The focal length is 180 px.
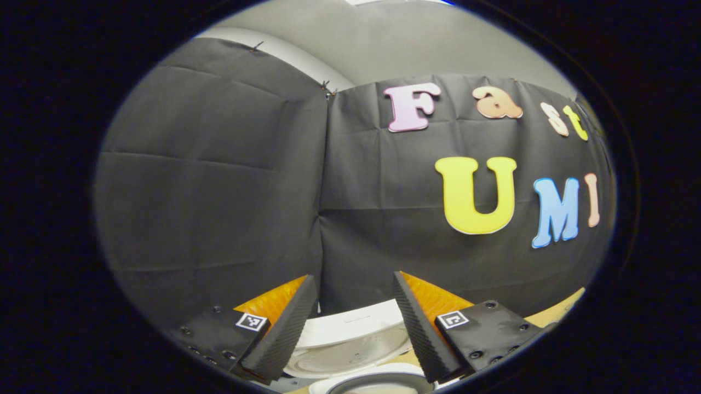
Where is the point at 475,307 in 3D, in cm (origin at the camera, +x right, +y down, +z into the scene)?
(7.3, 7.2, 6.3)

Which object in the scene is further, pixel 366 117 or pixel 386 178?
pixel 366 117

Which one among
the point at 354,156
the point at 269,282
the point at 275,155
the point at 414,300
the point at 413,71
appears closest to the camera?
the point at 414,300

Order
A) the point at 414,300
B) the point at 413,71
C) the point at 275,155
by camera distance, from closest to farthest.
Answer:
the point at 414,300 < the point at 275,155 < the point at 413,71

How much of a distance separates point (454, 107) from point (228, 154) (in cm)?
98.6

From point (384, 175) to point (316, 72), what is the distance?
2.20m

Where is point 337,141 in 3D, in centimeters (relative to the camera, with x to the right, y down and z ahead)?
(-8.1, -36.3, 91.8)

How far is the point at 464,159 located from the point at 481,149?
10.1 centimetres

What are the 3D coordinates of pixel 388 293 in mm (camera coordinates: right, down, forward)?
(159, 464, 643)

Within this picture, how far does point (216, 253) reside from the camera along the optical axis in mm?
439

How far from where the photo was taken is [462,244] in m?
0.54

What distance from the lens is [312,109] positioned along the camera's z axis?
909 mm

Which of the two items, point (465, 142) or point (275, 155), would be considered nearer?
point (465, 142)

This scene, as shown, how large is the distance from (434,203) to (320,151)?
2.211ft

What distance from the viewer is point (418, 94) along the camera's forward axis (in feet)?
2.38

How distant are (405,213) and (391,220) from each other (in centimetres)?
6.7

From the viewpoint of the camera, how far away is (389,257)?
0.67 meters

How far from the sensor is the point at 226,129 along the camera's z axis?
0.49 metres

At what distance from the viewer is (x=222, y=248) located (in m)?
0.46

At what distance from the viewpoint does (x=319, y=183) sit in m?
0.92

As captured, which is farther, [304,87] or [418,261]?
[304,87]

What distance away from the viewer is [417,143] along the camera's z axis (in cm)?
68.9

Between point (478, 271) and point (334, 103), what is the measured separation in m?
1.31
